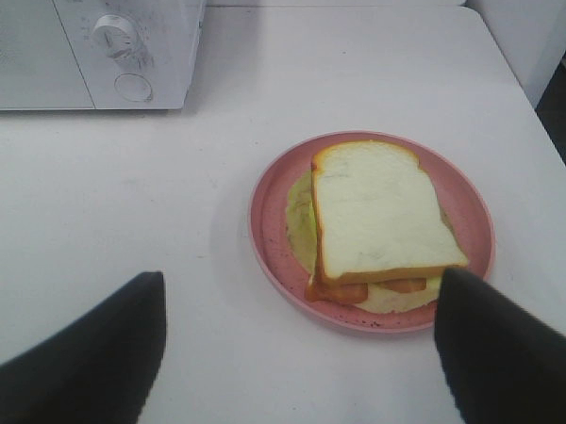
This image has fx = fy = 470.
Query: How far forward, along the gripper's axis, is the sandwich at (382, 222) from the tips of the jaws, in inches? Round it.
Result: 9 in
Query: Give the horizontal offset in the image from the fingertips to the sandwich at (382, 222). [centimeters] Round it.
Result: 7 cm to the right
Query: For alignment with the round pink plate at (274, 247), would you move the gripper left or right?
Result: left
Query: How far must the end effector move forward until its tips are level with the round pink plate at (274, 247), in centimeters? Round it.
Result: 26 cm
